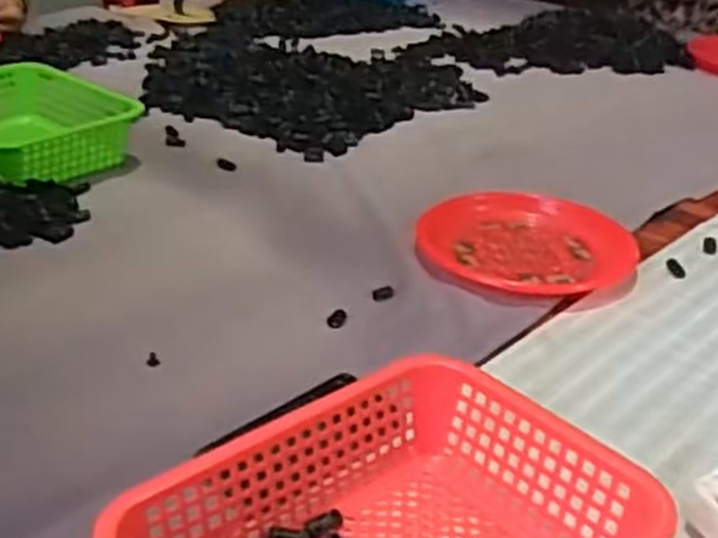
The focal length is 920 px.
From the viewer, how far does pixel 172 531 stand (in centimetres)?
55.8

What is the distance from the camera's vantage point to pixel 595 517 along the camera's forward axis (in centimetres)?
59.7

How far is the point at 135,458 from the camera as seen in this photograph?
0.681 m

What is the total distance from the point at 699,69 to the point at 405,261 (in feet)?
2.884

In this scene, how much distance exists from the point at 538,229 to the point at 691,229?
0.604 ft

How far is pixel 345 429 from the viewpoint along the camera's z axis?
0.631m

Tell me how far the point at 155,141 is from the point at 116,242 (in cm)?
27.2

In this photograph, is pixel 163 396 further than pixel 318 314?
No

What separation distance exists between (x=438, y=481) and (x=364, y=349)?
185 millimetres

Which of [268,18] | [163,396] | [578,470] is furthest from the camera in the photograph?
[268,18]

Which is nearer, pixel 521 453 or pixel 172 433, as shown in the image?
pixel 521 453

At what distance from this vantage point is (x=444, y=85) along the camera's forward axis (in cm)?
145.8

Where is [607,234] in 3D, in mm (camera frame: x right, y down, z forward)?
(261, -37, 976)

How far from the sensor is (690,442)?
2.382 feet

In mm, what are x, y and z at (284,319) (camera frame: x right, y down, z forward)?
(-71, 48, 862)

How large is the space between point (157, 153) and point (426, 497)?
26.19 inches

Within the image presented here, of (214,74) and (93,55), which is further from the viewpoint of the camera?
(93,55)

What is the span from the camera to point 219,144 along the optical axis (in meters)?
1.192

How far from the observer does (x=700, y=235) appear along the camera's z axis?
3.357ft

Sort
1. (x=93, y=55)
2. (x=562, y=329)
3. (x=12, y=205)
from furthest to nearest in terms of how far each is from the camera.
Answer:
(x=93, y=55), (x=12, y=205), (x=562, y=329)

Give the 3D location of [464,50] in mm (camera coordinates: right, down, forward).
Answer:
(186, -388, 1627)

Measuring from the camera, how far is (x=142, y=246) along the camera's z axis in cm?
95.4

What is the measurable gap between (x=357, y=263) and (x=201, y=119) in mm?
434
